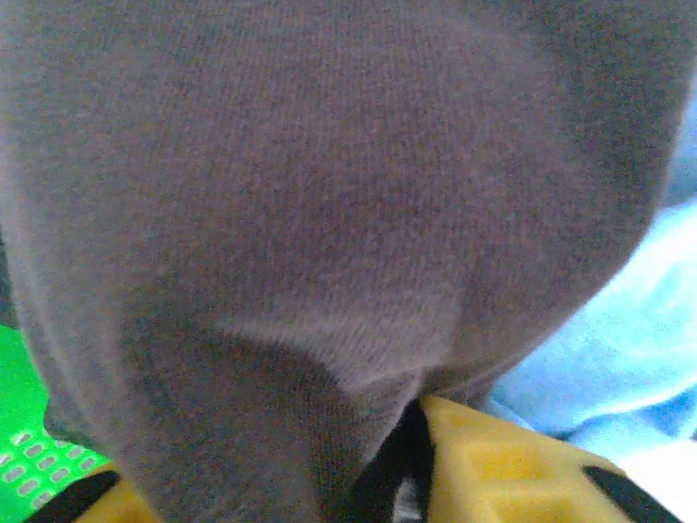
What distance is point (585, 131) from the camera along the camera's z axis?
0.089 meters

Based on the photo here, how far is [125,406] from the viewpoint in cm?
6.0

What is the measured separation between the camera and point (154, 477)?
61mm

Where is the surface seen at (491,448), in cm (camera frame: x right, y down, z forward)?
(2.5, 3.1, 7.1)

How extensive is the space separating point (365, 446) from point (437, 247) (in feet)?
0.120

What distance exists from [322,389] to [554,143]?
0.214 feet

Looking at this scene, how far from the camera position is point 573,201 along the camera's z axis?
0.082 meters

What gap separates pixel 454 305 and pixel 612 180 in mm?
44

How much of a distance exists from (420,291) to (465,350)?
1.7 centimetres

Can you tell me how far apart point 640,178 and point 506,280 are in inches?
1.50

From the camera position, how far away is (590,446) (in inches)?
4.42

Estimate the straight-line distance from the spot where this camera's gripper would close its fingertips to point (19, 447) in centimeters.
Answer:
15.1

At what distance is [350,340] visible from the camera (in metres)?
0.070

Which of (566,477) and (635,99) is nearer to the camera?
(566,477)

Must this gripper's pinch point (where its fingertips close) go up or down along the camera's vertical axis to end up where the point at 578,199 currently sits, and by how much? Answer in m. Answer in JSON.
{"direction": "up", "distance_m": 0.047}

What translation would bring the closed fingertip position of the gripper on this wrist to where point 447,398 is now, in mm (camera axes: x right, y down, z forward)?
(22, -5, 1)

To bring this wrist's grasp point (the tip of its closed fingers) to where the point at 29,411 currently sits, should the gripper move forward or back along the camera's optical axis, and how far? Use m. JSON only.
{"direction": "forward", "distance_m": 0.078}

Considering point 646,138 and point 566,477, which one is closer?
point 566,477

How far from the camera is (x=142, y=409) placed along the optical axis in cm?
6.0

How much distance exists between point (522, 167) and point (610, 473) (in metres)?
0.052

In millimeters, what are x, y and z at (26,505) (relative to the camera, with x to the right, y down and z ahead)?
(-117, 90, 158)

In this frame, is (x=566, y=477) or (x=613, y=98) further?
(x=613, y=98)

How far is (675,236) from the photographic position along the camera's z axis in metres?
0.095

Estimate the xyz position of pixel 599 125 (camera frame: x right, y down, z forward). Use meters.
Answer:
(0.054, -0.029, 0.089)

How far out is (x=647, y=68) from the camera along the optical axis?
0.089 meters
